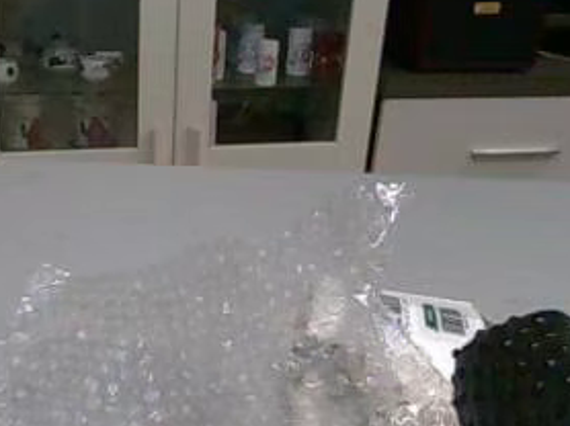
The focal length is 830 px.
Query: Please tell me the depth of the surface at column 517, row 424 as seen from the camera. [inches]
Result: 3.8 in
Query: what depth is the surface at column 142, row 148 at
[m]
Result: 1.207 m
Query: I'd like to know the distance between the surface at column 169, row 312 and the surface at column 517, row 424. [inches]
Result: 10.2 in
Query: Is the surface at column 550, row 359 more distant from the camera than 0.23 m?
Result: no
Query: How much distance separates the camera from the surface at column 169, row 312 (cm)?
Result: 34.6 cm
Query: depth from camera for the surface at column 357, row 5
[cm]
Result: 121.1 cm
